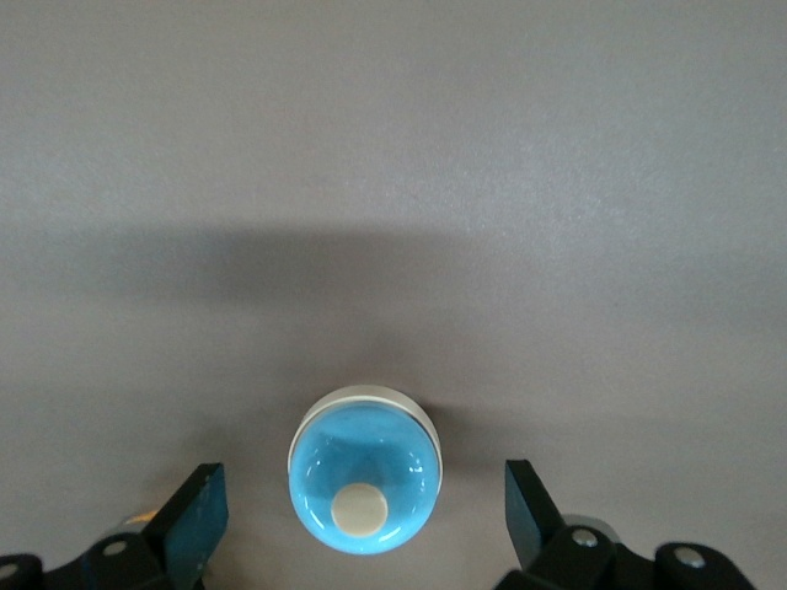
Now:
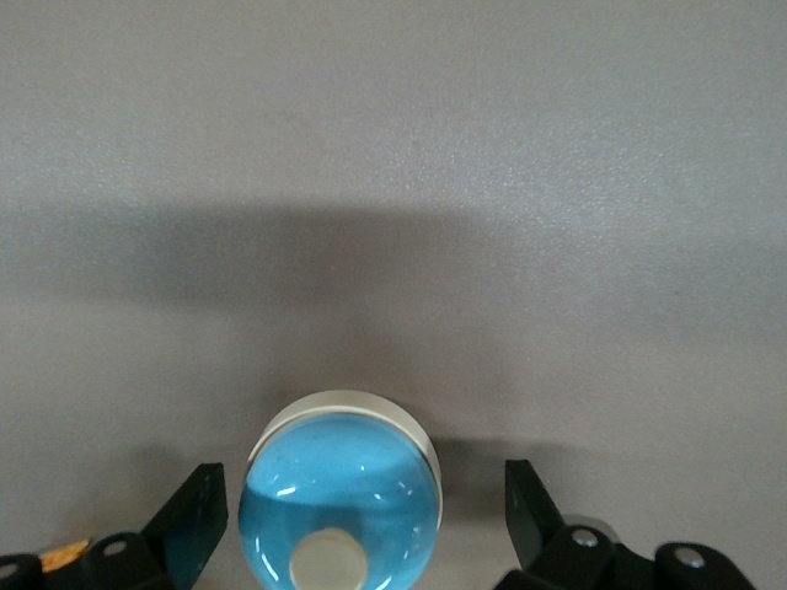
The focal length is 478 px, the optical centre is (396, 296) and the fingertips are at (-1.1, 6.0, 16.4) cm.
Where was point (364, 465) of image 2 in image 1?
[383, 438]
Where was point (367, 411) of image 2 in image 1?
[383, 399]
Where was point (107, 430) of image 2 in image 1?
[159, 408]
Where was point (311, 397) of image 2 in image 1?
[339, 389]
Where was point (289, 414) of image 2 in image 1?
[322, 404]
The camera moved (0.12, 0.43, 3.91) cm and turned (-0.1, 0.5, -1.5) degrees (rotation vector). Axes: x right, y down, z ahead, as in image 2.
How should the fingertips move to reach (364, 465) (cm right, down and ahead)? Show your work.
Match in image 1: (383, 438)
Lens distortion: small
Without the rotation = (383, 438) rotated by (0.1, -0.5, 1.5) degrees = (375, 437)
Disparity in y = 437 - 465 = -28 px
Pixels from centre = 437 - 296 = 141 px
Depth = (focal length * move down - pixels from centre * move ahead) / disparity = (478 * 0.43 - 141 * 3.91) / (-28) = (205.54 - 551.31) / (-28) = -345.77 / (-28) = 12.3 cm
Right of the camera = (x - centre x) * depth / focal length = (364 - 396) * 12.3 / 478 = -0.8 cm
Down from the camera = (y - centre y) * depth / focal length = (465 - 296) * 12.3 / 478 = 4.3 cm
Offset = (right, down, depth) - fingertips = (-0.8, 4.3, 12.3) - (-1.1, 6.0, 16.4) = (0.3, -1.7, -4.1) cm
Would the fingertips close on that exact spot? no
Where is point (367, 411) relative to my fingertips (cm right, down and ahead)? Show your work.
Match in image 1: (383, 399)
Lens distortion: small
Without the rotation = (383, 399) rotated by (0.1, -0.5, 1.5) degrees = (376, 398)
Disparity in y = 398 - 411 = -13 px
Pixels from centre = 398 - 296 = 102 px
Depth = (focal length * move down - pixels from centre * move ahead) / disparity = (478 * 0.43 - 102 * 3.91) / (-13) = (205.54 - 398.82) / (-13) = -193.28 / (-13) = 14.9 cm
Right of the camera = (x - centre x) * depth / focal length = (367 - 396) * 14.9 / 478 = -0.9 cm
Down from the camera = (y - centre y) * depth / focal length = (411 - 296) * 14.9 / 478 = 3.6 cm
Offset = (right, down, depth) - fingertips = (-0.9, 3.6, 14.9) - (-1.1, 6.0, 16.4) = (0.2, -2.4, -1.5) cm
Would the fingertips close on that exact spot? no
